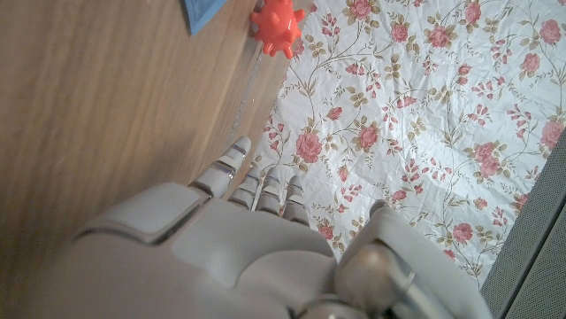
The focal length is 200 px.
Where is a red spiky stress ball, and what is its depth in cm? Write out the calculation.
Pixel: (276, 19)
Endpoints: (255, 23), (301, 31)
Size in pixels = sqrt((301 - 255)**2 + (31 - 23)**2) = 47 px
Actual size ~ 5.6 cm
Distance from the camera = focal length * actual size / size in pixels = 200 * 5.6 / 47 = 23.8 cm
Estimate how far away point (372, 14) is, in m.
0.56
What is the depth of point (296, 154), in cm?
59.0
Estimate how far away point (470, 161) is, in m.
0.59
